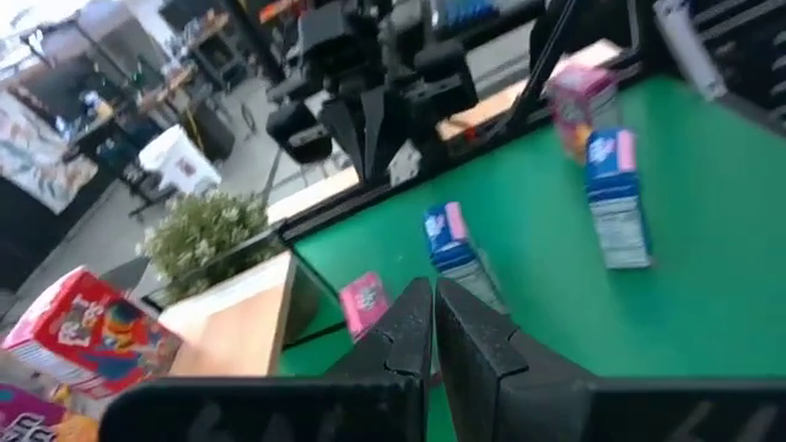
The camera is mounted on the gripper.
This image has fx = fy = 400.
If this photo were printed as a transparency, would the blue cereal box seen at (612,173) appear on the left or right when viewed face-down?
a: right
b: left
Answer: b: left
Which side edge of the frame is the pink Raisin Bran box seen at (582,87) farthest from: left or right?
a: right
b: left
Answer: b: left
